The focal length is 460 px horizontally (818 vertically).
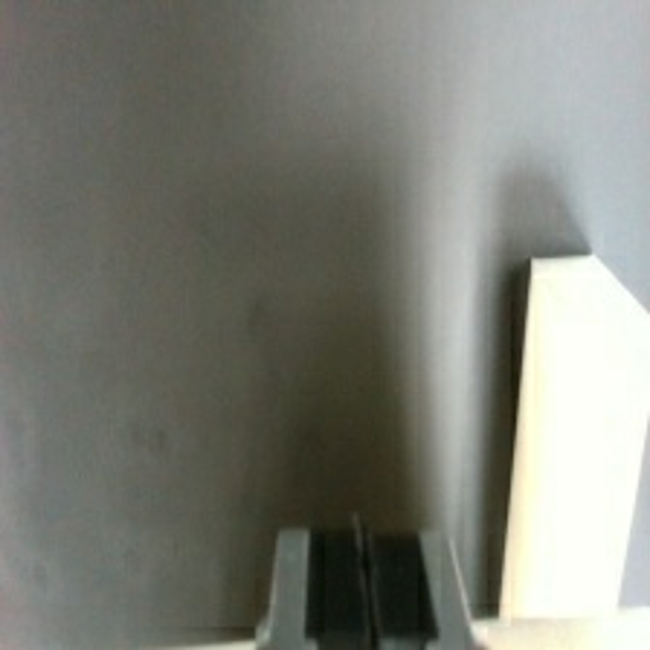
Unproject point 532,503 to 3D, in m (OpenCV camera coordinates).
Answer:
(0.064, 0.032, 0.144)

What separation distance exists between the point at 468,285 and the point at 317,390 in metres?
0.051

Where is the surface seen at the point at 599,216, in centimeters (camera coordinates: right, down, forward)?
(8.2, -1.8, 14.0)

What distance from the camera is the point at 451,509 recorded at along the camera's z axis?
16.3cm

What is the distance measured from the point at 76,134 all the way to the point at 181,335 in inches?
1.66

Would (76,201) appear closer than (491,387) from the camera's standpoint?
Yes

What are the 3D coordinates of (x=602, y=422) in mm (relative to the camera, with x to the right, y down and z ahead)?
(72, 15, 122)

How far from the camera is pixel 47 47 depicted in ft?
0.398

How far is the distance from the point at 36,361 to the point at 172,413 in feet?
0.135

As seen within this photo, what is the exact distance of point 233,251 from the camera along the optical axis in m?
0.137

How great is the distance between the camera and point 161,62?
4.86 inches

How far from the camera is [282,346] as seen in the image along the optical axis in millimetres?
145

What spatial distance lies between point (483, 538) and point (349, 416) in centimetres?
5.7

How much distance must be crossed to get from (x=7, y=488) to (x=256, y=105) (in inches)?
4.35

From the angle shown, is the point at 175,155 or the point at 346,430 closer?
the point at 175,155

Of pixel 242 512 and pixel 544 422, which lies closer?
pixel 544 422

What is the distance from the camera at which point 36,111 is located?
125 millimetres

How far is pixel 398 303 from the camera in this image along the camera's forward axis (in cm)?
14.4

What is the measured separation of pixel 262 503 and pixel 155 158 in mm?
72

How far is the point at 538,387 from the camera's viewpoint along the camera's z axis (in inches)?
5.46

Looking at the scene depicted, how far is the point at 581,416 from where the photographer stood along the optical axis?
0.123 meters
